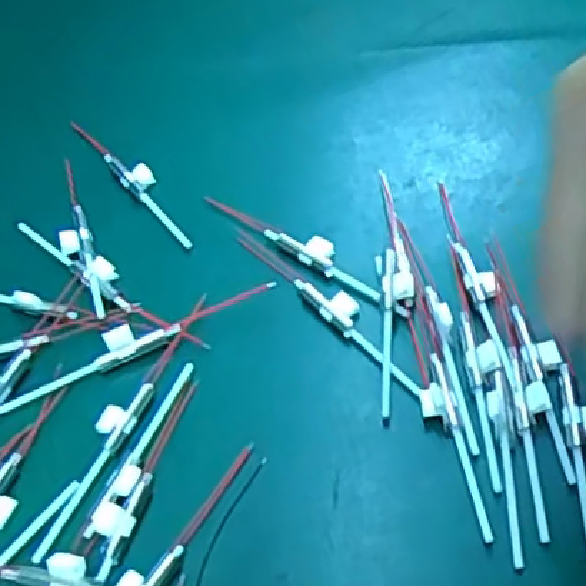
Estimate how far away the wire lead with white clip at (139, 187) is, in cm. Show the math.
Edge pixels: (71, 123), (192, 247)
True size ≈ 6.5 cm
Size in pixels = sqrt((192 - 71)^2 + (247 - 123)^2) = 173 px
Focal length ≈ 830 px
Depth = focal length * true size / size in pixels = 830 * 6.5 / 173 = 31.2 cm
